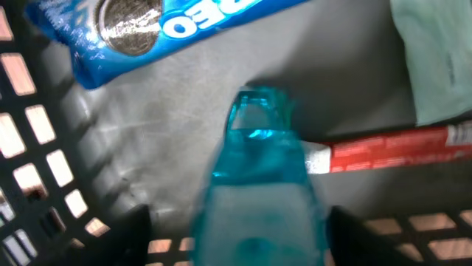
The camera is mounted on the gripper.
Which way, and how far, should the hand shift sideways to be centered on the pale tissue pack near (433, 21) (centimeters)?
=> Right: 11.3cm
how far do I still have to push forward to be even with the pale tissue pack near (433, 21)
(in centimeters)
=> 8.1cm
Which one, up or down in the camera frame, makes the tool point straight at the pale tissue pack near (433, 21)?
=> Up
